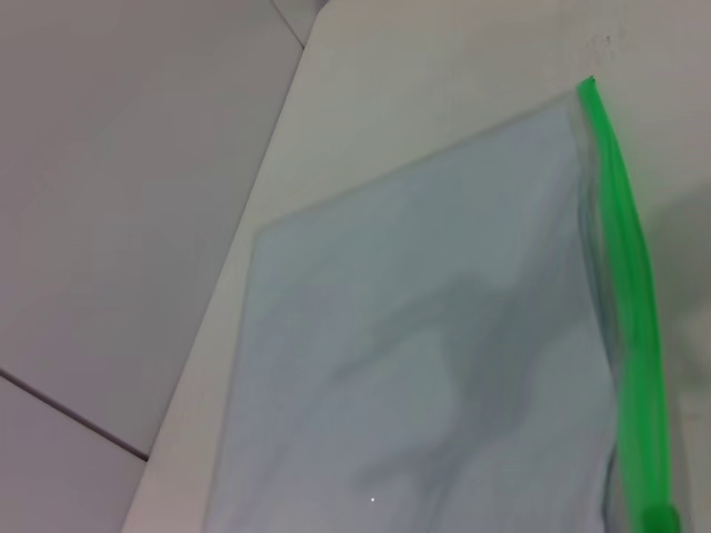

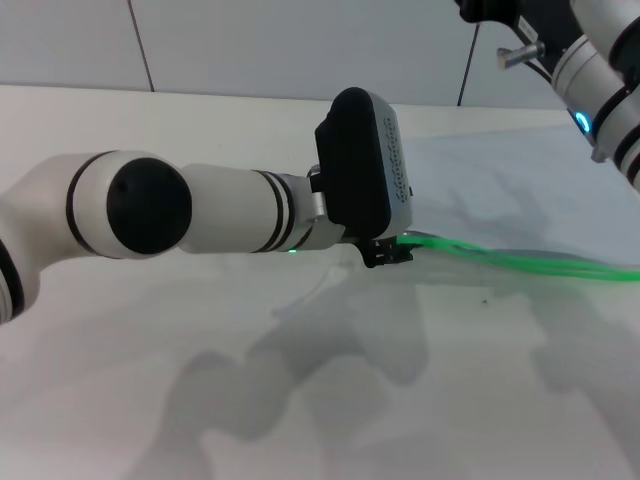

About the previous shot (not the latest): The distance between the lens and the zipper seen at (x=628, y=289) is 28.8 cm.
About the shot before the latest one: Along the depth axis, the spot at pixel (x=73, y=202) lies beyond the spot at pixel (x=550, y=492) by 12.5 cm.
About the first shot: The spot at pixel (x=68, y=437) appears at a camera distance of 35.1 cm.
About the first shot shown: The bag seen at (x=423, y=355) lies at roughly 32.9 cm from the camera.
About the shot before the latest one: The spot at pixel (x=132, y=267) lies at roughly 40.8 cm from the camera.
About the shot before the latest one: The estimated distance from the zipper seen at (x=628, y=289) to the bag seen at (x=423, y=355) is 9.8 cm.
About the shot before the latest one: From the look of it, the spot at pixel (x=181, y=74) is 47.6 cm from the camera.
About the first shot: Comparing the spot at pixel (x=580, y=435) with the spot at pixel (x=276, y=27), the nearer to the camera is the spot at pixel (x=580, y=435).
